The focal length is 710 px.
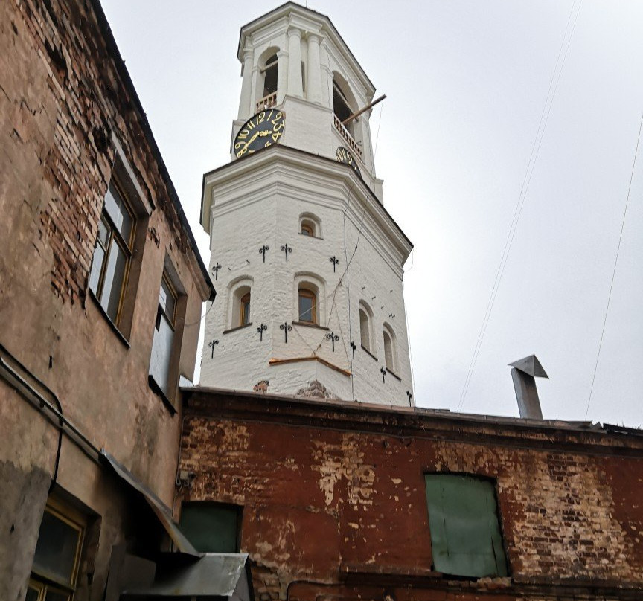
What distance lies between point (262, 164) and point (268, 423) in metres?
14.3

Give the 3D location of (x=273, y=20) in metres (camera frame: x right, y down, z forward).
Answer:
(-2.08, -12.15, 30.75)

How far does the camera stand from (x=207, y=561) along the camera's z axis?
7.64m

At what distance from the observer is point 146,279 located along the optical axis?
350 inches

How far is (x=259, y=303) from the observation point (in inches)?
793

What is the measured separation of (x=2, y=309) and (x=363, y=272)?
17198 mm

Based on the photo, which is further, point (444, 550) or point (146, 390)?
point (444, 550)

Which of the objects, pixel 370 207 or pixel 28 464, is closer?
pixel 28 464

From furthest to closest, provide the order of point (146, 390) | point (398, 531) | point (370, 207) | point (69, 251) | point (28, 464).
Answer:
1. point (370, 207)
2. point (398, 531)
3. point (146, 390)
4. point (69, 251)
5. point (28, 464)

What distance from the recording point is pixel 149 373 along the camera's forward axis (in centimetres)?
891

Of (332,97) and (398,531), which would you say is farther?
(332,97)

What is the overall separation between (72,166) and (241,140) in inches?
755

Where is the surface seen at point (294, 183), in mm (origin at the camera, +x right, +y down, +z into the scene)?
(-887, -3828, 23156)

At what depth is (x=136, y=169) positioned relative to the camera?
8.75 metres

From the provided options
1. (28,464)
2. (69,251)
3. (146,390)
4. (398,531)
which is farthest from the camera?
(398,531)

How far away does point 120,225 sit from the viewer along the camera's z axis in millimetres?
8547

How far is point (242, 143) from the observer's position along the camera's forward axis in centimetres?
2558

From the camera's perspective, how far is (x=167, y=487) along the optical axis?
952cm

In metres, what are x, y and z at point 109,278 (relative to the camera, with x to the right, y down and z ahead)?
(-2.42, -0.25, 8.11)

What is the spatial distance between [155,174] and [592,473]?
8.26 meters

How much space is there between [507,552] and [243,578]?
4.65 meters

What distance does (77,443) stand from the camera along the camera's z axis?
21.6 ft

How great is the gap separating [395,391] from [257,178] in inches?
330
